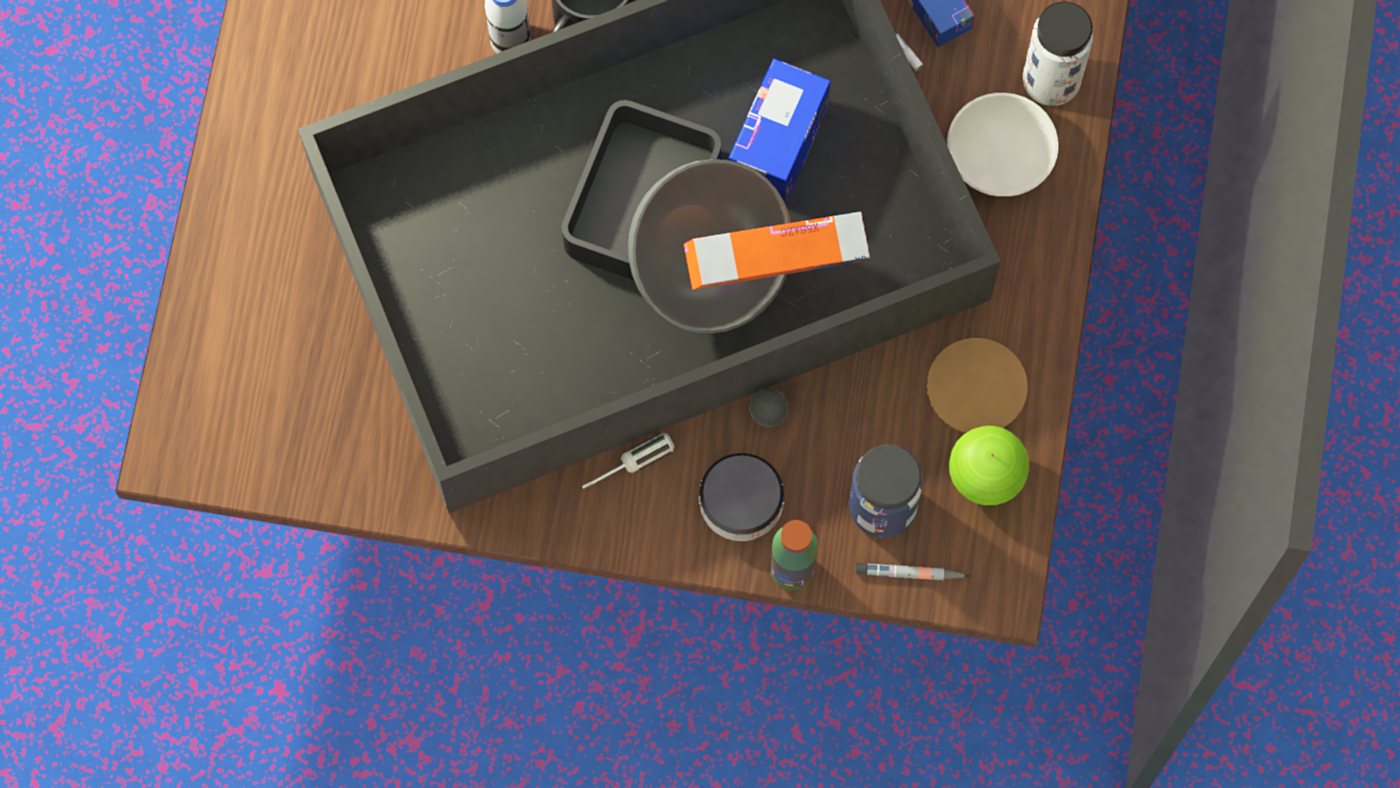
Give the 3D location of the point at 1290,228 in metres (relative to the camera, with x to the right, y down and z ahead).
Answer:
(0.565, -0.158, 3.256)

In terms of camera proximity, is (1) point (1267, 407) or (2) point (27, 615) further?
(2) point (27, 615)

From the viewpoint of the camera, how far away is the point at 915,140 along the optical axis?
3517mm

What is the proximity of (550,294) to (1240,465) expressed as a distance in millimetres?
725

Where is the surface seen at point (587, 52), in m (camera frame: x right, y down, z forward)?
(-0.116, -0.354, 3.525)

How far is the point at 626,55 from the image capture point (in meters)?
3.574

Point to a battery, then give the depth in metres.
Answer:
(910,55), 3.582 metres

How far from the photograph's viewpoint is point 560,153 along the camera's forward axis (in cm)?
355.8

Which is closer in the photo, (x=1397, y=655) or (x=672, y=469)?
(x=672, y=469)

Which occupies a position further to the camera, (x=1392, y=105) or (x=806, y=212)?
(x=1392, y=105)

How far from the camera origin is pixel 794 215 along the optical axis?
3538mm

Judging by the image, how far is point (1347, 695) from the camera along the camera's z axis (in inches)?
160.15

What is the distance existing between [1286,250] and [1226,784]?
983mm

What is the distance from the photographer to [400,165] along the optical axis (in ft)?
11.662

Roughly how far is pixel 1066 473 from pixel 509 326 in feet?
3.041

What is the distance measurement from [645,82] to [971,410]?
0.492 metres

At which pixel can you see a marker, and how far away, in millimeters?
[906,572], 3417 millimeters

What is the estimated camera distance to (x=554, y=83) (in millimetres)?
3567

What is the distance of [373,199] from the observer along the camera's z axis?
354.3 cm
